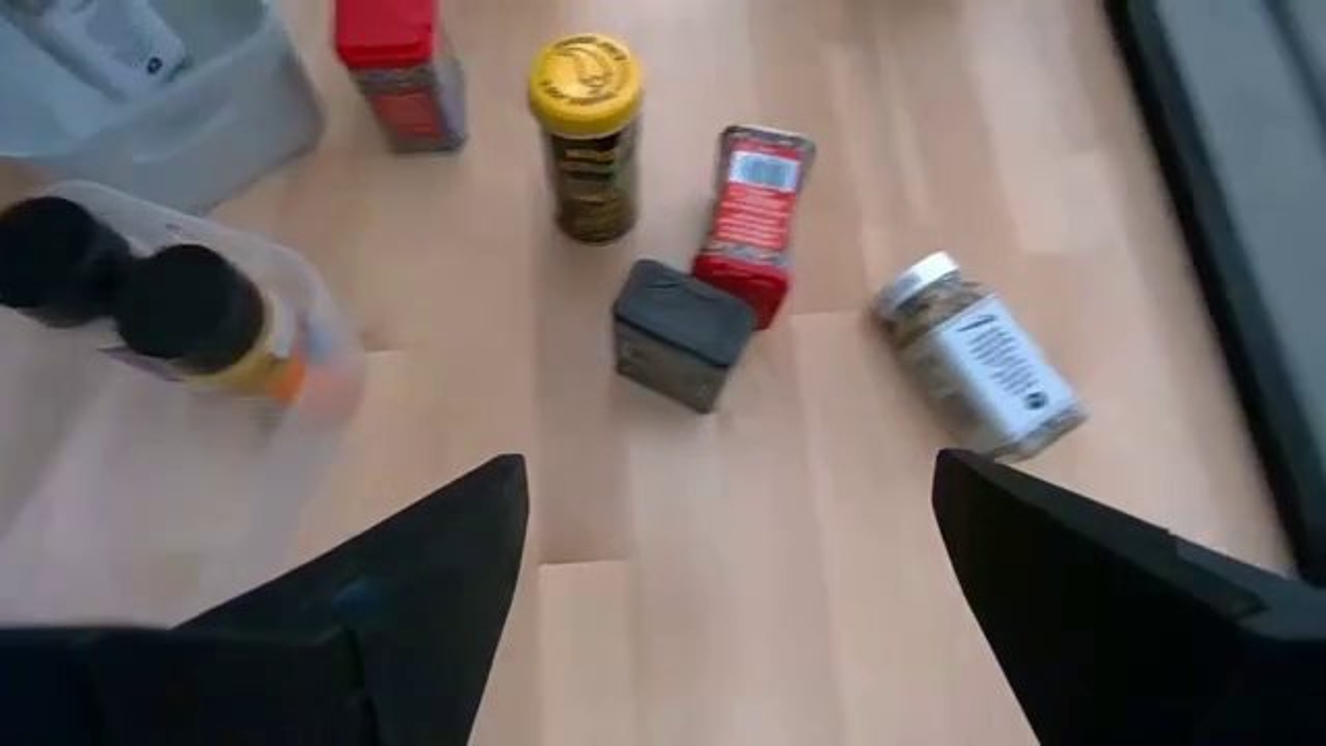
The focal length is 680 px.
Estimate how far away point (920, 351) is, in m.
0.342
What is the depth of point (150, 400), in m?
0.343
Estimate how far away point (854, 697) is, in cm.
31.5
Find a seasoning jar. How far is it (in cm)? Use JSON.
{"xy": [1001, 396], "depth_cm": 31.8}
